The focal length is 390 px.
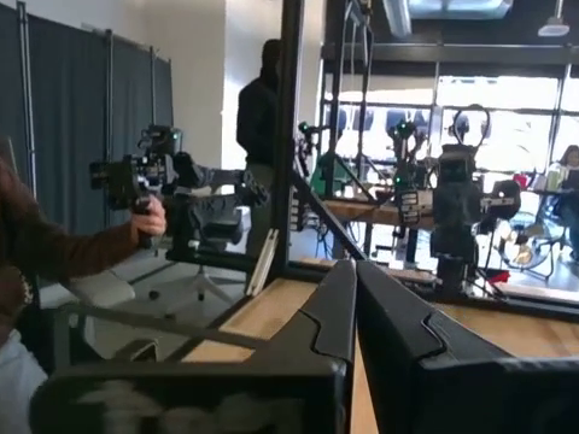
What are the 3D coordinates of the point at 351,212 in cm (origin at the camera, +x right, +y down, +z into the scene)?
(29.6, -2.0, 183.6)

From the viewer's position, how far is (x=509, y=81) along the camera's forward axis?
412.0cm

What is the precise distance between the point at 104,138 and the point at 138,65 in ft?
2.385

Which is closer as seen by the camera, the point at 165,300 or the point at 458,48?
the point at 165,300

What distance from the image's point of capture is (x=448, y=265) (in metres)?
0.751

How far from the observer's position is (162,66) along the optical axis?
3698 millimetres

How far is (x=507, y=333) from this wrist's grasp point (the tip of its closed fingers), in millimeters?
655

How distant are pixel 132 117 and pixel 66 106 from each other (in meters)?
0.570

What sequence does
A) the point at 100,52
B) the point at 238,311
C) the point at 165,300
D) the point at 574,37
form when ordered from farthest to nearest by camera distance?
the point at 574,37
the point at 100,52
the point at 165,300
the point at 238,311

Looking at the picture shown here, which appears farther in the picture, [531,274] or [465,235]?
[531,274]

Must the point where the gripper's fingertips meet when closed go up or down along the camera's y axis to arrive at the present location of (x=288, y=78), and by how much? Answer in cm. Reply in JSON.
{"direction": "up", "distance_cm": 29.3}

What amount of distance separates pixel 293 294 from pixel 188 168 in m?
0.429

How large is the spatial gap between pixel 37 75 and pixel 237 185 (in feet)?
7.868

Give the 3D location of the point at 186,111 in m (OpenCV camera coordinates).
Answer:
(-0.951, -0.985, 3.753)

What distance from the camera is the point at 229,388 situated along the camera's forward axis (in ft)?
0.113

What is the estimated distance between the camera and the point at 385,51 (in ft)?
14.878

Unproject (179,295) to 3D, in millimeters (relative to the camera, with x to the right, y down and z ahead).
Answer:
(-782, 566, 2897)

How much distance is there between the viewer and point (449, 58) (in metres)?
4.299

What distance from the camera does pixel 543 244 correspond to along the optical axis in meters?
3.571

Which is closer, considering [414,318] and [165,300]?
[414,318]

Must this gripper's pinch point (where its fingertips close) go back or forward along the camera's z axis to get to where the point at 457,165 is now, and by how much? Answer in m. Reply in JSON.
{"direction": "forward", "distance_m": 0.516}

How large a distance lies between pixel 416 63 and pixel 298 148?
417.3 cm

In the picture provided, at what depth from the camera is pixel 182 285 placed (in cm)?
310.8

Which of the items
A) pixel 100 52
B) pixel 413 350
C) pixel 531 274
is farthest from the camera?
pixel 531 274

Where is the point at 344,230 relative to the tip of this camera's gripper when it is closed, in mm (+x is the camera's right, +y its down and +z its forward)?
(94, 11, 703)

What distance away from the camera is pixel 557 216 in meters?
3.707

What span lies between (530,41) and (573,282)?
2596 millimetres
